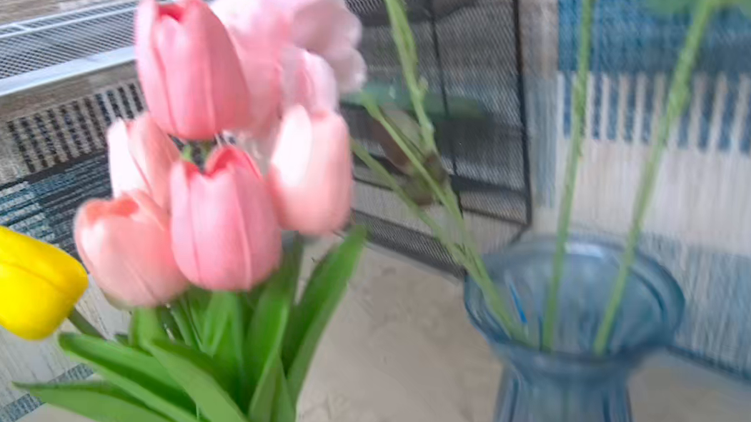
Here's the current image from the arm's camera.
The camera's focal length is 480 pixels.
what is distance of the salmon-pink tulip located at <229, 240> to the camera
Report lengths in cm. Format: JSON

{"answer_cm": 15.7}

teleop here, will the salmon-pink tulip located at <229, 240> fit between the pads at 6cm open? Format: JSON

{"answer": true}

